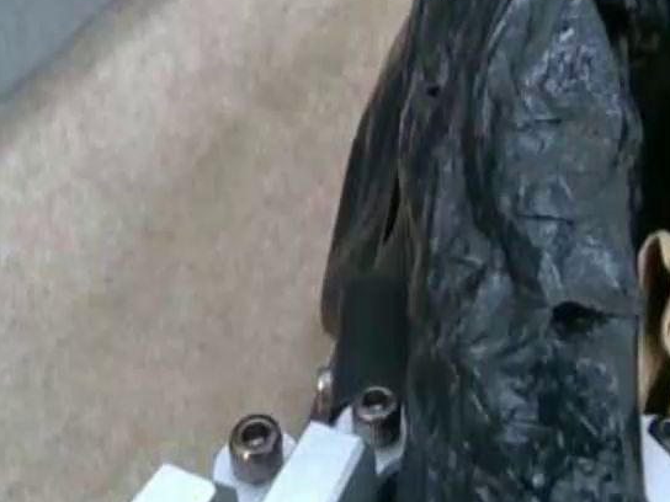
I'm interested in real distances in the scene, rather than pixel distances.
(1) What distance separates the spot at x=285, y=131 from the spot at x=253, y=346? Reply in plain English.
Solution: Straight-line distance, the spot at x=285, y=131 to the spot at x=253, y=346: 13.2 centimeters.
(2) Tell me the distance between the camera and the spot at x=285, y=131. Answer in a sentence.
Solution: The estimated depth of the spot at x=285, y=131 from the camera is 47.1 centimeters.
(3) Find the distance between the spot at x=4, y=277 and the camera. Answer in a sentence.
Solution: The range from the camera to the spot at x=4, y=277 is 41.0 centimeters.
